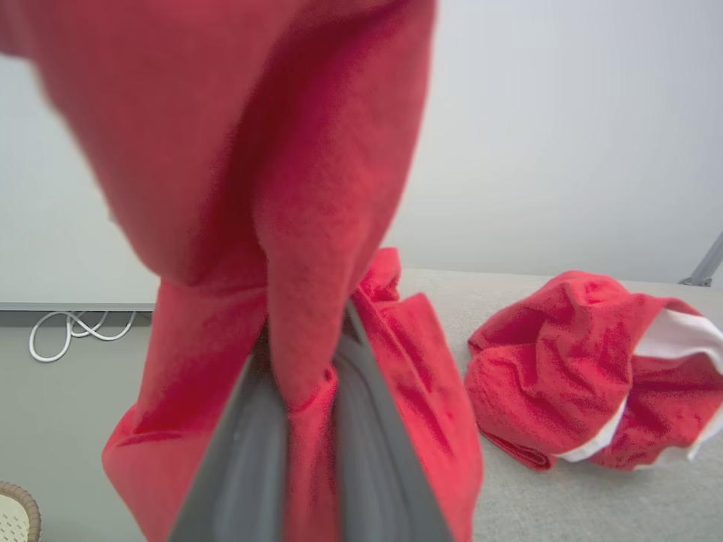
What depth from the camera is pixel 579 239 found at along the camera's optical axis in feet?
3.07

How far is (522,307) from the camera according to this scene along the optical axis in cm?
27.8

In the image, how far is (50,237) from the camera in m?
0.60

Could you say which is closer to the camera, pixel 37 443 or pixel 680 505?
pixel 680 505

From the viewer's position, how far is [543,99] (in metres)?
0.72

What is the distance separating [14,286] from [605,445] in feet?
3.01

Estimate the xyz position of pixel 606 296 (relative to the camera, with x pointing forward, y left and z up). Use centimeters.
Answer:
(23.6, -14.5, -1.6)

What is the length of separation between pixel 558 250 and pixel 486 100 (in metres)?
0.43

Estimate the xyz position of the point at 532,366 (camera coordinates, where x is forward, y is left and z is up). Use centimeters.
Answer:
(25.6, -11.1, -6.3)

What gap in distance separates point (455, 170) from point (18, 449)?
900mm

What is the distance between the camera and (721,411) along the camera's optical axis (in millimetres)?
216

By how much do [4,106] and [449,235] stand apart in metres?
0.84

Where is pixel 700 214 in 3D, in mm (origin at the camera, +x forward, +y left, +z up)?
(993, -844, 143)

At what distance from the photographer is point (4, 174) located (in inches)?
20.98

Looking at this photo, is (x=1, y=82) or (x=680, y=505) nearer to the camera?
(x=680, y=505)

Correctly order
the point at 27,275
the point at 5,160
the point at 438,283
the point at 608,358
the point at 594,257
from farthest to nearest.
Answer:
the point at 594,257
the point at 27,275
the point at 5,160
the point at 438,283
the point at 608,358

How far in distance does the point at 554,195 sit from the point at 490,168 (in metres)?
0.18

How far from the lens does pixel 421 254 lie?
0.85 m

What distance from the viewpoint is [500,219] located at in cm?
84.7

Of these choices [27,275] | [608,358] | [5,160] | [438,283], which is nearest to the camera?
[608,358]

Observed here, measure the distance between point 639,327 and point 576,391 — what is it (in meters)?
0.05

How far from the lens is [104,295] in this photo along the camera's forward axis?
69.4cm

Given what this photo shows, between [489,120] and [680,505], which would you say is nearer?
[680,505]
